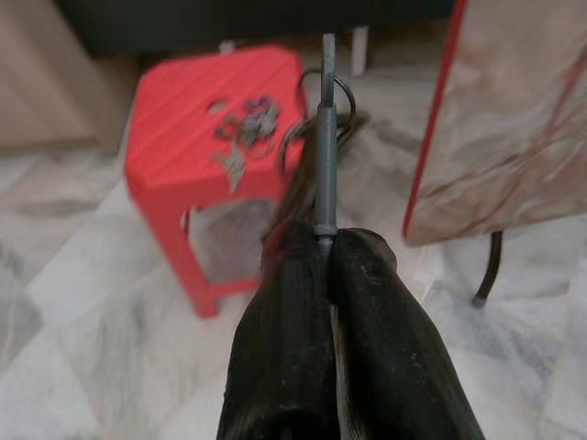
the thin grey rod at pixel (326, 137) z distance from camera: 10.5 centimetres.
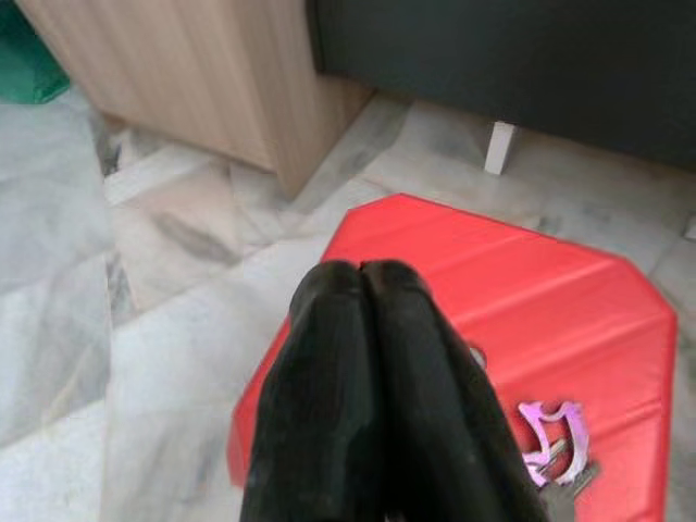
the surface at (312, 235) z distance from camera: 92.0 centimetres.
